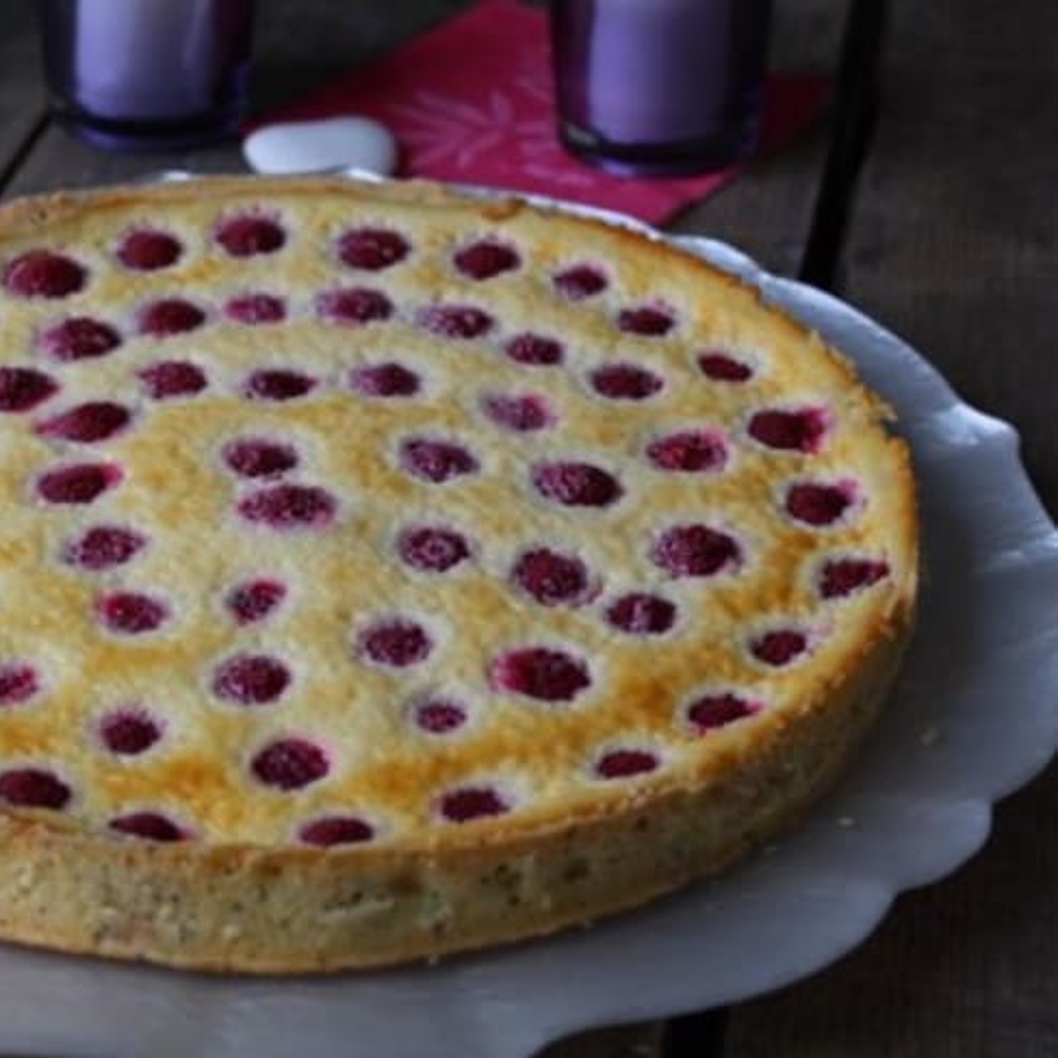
Measure the white oval object at pixel (321, 146) for me, longest side.
Answer:
I'd say 40 millimeters.
What's the range from the camera to the white oval object at pixel (321, 146)?
Answer:
Maybe 1062 millimeters.
